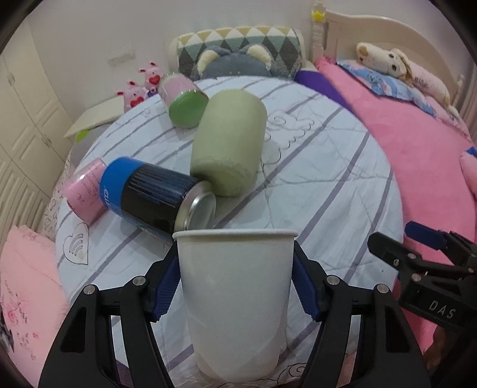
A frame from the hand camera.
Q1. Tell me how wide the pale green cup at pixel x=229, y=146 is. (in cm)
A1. 6.9 cm

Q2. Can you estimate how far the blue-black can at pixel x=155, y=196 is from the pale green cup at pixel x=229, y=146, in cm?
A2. 7.3 cm

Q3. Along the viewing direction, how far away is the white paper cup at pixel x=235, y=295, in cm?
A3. 7.7 cm

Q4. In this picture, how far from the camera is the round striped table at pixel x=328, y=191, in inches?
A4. 7.0 in

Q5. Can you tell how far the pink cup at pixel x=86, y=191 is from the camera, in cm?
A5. 16.0 cm

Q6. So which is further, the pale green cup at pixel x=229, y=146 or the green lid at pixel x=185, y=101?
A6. the green lid

